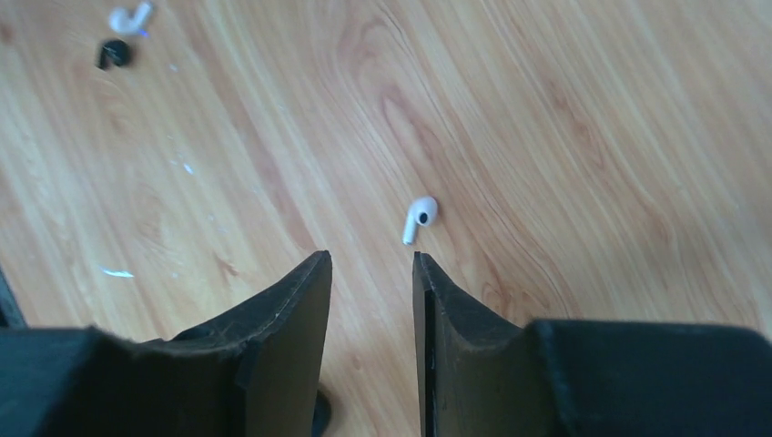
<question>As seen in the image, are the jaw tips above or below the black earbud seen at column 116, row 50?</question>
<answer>below</answer>
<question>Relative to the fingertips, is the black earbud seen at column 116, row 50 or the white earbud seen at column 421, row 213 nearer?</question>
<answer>the white earbud</answer>
